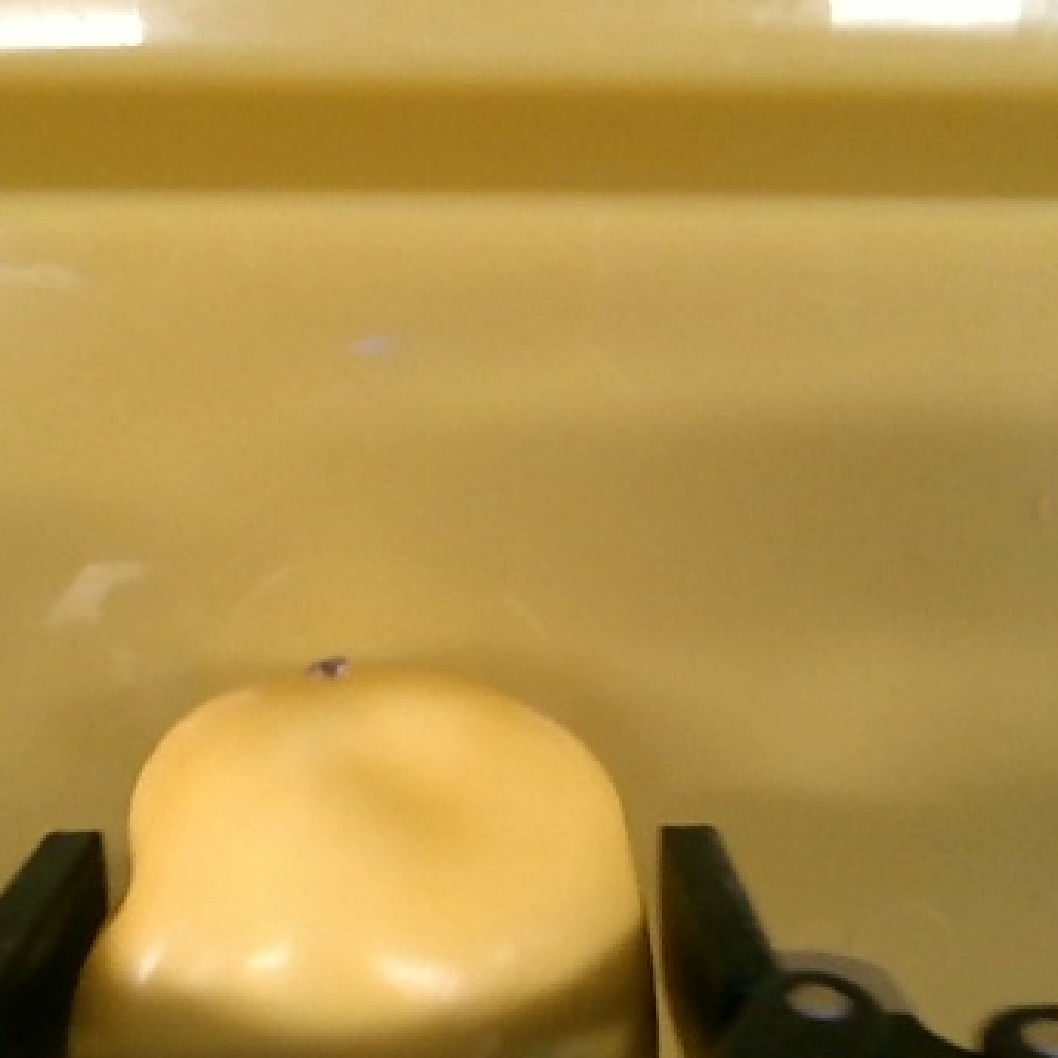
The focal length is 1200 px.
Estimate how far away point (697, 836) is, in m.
0.15
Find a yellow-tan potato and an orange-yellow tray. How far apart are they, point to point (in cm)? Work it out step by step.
Yellow-tan potato: at (360, 895), depth ≈ 12.1 cm
Orange-yellow tray: at (394, 32), depth ≈ 13.8 cm
Gap in the image plane ≈ 9.4 cm
Depth gap = 13.8 − 12.1 = 1.7 cm
Distance = √(gap in the image plane² + depth gap²) = √(9.4² + 1.7²) = 9.6 cm
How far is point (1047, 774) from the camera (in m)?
0.17
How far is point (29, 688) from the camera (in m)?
0.17
